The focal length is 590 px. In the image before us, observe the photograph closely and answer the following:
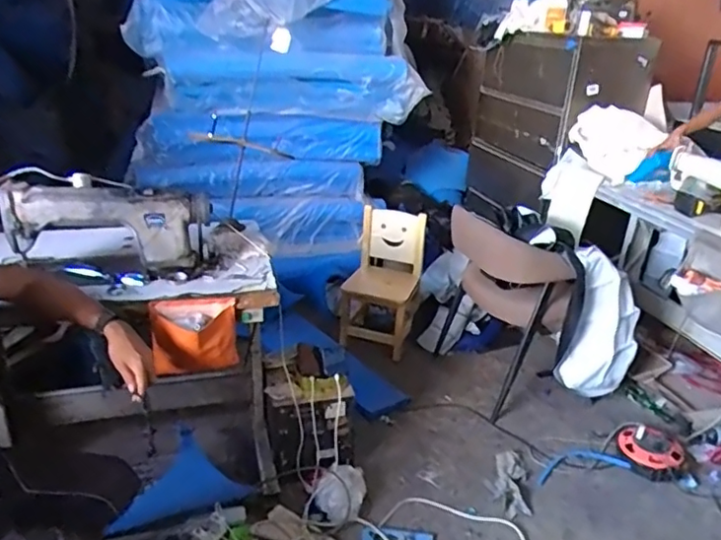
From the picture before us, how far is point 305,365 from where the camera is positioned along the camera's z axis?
2051 mm

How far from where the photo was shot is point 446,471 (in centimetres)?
208.2

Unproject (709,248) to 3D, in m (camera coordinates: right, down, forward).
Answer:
(1.249, -0.076, 2.126)

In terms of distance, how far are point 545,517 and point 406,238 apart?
134.8 cm

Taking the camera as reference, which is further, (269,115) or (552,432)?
(269,115)

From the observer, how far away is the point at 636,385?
254.1 cm

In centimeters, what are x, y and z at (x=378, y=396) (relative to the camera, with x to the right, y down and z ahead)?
(6.9, 49.4, 231.4)

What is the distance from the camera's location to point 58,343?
7.014 feet

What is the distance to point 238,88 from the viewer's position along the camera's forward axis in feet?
9.03

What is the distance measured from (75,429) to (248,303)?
0.99m

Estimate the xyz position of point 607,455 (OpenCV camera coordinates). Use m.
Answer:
(0.901, 0.680, 2.173)

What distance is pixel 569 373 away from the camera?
2.32 m

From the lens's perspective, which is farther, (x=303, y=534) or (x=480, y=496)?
(x=480, y=496)

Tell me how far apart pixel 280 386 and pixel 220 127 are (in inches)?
49.86

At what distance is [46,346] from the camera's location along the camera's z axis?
211.5 centimetres

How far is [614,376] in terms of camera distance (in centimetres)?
237.1

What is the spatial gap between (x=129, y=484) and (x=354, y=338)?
4.693 feet

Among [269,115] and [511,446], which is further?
[269,115]

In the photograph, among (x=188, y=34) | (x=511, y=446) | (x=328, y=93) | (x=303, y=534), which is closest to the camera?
(x=303, y=534)

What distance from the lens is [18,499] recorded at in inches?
45.84

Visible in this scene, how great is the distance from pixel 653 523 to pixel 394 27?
228.1 centimetres

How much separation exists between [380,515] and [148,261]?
3.444ft

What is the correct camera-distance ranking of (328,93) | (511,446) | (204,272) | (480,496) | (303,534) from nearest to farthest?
(204,272) → (303,534) → (480,496) → (511,446) → (328,93)
